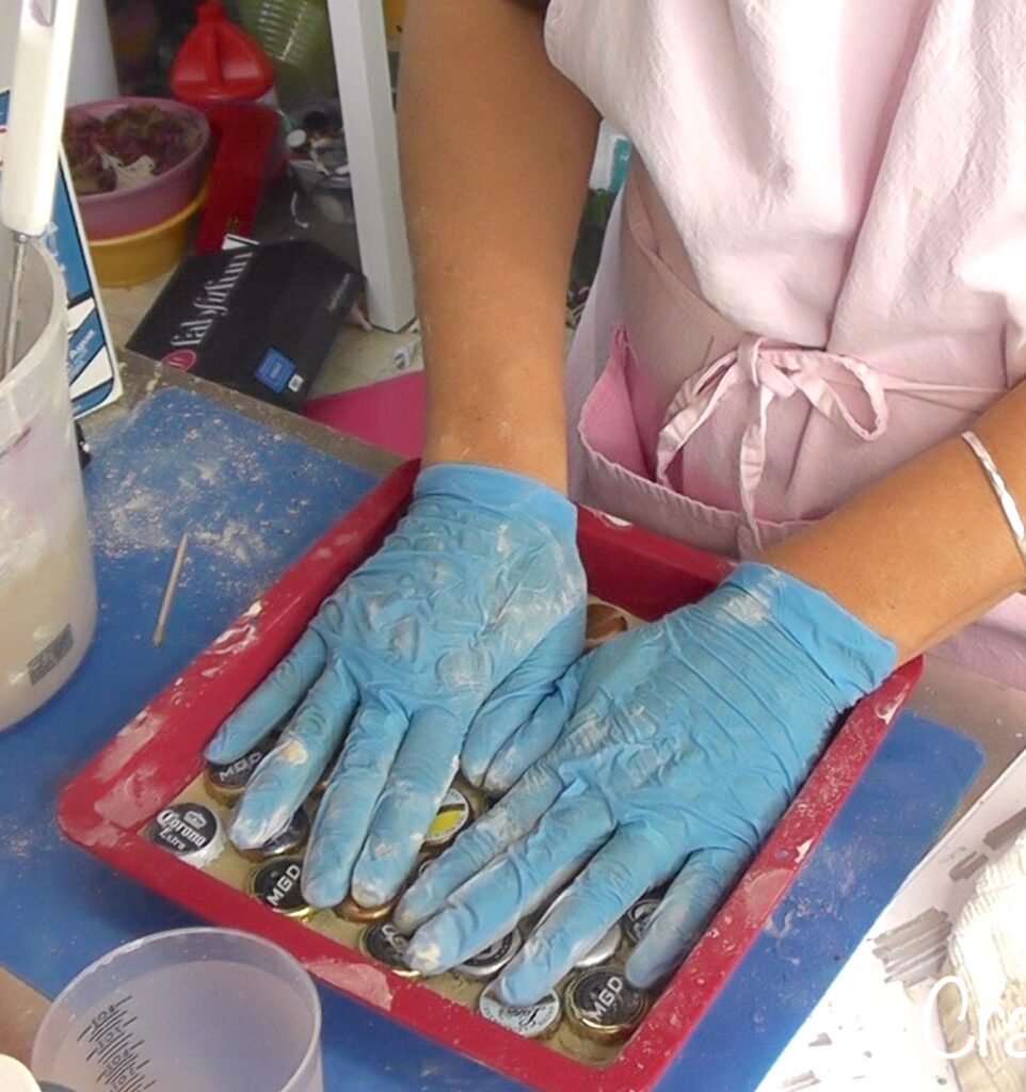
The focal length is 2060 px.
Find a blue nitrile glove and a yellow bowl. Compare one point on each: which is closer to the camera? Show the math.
Blue nitrile glove: pixel (652, 783), depth ≈ 82.8 cm
Yellow bowl: pixel (144, 249), depth ≈ 162.3 cm
Depths: 82.8 < 162.3
Answer: blue nitrile glove
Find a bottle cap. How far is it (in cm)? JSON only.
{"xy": [599, 946], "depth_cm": 79.2}
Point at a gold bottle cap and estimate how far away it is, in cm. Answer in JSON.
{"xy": [605, 1005], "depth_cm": 77.0}
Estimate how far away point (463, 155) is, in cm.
96.7
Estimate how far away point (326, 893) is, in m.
0.80
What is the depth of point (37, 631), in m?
0.86
